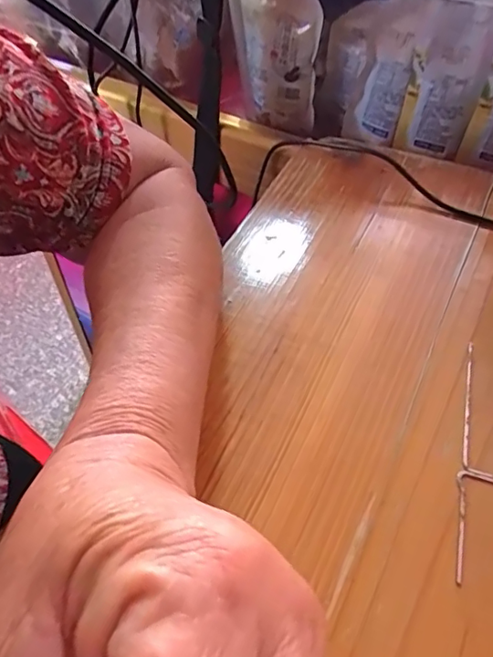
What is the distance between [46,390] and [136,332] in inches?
40.86

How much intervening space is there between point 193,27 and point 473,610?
517 mm

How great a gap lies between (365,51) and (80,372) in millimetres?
924

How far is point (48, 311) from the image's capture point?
1278 millimetres

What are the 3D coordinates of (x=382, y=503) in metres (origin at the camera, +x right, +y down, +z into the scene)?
(0.060, 0.078, 0.237)

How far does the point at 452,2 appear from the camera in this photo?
0.381m

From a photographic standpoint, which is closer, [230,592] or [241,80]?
[230,592]

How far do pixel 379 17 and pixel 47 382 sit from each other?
99.6cm

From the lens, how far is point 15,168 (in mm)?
225

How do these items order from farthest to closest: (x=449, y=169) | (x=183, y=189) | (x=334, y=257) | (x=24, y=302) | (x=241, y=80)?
(x=24, y=302) → (x=241, y=80) → (x=449, y=169) → (x=334, y=257) → (x=183, y=189)

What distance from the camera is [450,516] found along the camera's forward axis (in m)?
0.230

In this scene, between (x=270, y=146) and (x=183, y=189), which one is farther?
(x=270, y=146)

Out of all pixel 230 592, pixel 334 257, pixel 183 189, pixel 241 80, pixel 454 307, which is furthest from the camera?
pixel 241 80

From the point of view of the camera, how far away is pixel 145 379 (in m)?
0.182

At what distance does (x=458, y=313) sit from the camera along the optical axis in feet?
0.997

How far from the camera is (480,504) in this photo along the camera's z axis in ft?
0.769

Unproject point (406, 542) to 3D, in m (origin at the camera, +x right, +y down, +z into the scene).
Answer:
(0.068, 0.091, 0.225)

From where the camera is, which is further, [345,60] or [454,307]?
[345,60]

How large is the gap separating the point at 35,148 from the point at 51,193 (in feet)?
0.070

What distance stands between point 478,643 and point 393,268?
0.203m

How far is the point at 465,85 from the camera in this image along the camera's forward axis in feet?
1.370

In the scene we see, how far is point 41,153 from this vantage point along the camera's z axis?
0.231 m

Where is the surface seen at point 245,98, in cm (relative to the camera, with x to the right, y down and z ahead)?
(-0.1, -22.1, 50.8)
